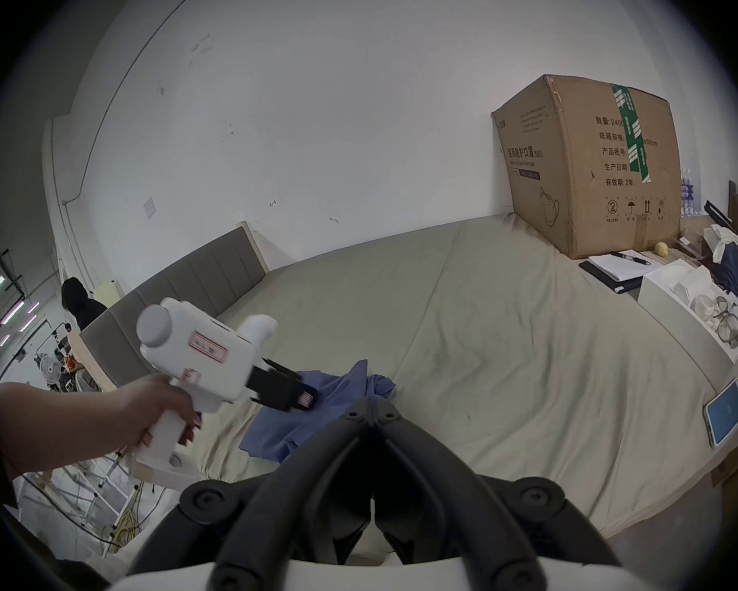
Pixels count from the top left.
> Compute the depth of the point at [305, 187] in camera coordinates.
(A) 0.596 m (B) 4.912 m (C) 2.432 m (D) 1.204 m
(D)
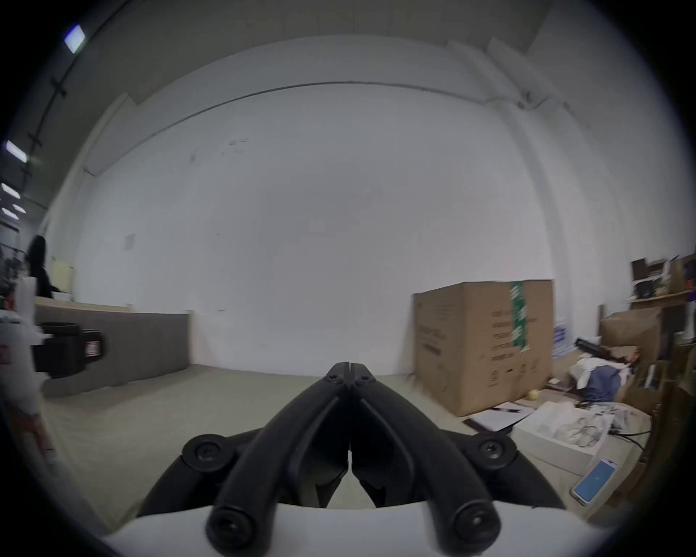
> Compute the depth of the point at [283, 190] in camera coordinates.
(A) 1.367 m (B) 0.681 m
(A)
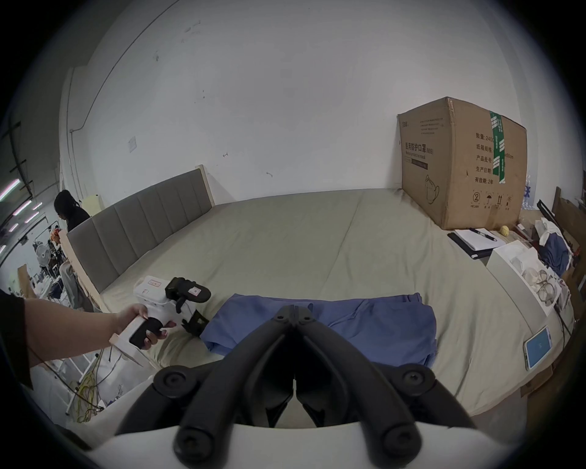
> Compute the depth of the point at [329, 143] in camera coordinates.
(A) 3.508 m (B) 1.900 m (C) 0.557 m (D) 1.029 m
(D)
